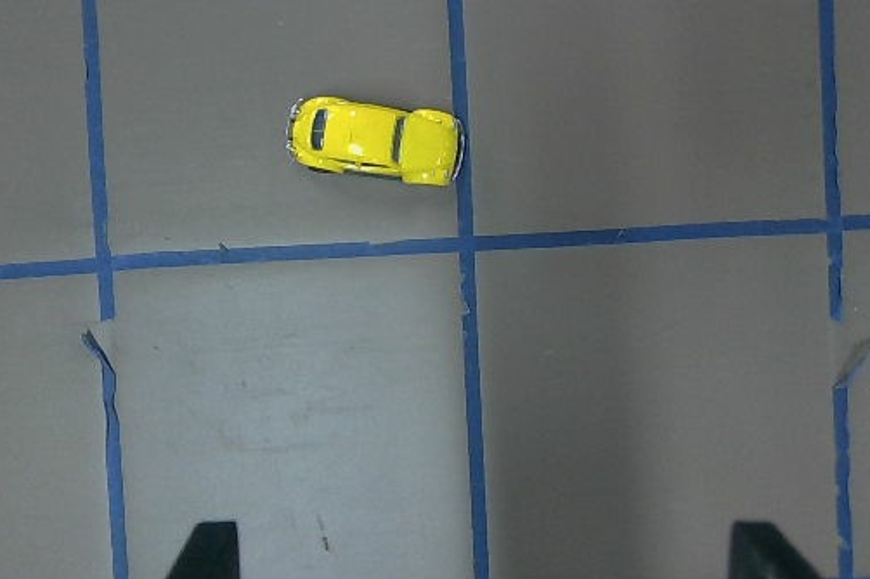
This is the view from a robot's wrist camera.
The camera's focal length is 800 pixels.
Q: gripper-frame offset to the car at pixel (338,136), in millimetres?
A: The gripper should go 60 mm left, 93 mm up and 348 mm forward.
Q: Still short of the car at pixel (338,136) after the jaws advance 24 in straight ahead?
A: no
